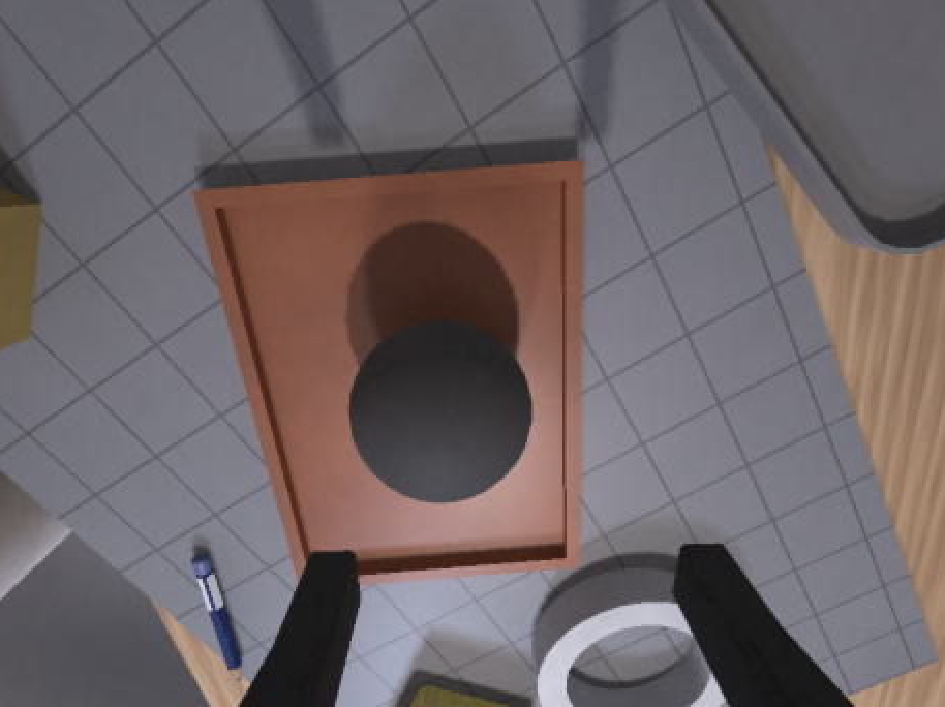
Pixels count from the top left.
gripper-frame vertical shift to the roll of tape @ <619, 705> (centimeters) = down by 20
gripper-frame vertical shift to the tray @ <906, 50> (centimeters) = up by 12
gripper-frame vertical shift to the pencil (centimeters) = down by 12
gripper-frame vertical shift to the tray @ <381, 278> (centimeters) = up by 4
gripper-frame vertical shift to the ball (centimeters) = up by 1
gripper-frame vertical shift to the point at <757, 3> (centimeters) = up by 13
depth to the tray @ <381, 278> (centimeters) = 21
